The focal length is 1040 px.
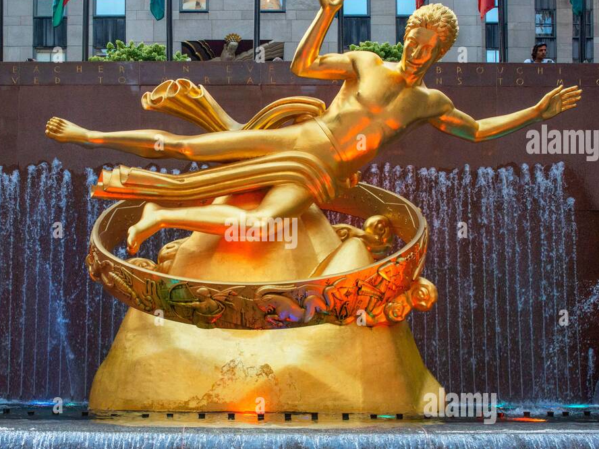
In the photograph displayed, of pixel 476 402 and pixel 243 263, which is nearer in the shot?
pixel 243 263

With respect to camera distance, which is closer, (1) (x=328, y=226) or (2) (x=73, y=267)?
(1) (x=328, y=226)

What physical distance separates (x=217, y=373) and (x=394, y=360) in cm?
168

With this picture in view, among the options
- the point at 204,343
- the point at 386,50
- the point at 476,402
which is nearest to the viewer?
the point at 204,343

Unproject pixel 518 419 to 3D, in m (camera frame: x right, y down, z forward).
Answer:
(2.09, 1.87, 9.95)

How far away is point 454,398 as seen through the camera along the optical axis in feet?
44.6

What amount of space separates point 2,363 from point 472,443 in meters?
9.45

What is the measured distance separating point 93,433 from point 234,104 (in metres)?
9.18

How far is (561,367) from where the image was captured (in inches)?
602

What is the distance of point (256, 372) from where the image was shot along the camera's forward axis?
940 centimetres

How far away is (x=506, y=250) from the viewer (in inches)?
612

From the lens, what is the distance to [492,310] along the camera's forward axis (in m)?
15.4

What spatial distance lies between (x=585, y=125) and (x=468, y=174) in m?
1.97

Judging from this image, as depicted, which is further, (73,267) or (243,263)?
(73,267)

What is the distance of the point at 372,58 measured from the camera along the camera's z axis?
33.5ft

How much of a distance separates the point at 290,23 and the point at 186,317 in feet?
95.9

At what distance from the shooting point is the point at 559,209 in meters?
15.8

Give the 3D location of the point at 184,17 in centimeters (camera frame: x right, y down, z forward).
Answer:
(-419, -751, 3789)

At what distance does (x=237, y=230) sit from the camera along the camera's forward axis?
387 inches

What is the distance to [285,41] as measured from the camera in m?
36.6

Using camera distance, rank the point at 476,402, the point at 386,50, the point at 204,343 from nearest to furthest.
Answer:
the point at 204,343 < the point at 476,402 < the point at 386,50

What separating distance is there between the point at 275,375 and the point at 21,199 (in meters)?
7.42

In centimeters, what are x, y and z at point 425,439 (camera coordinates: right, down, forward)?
(90, 153, 737)
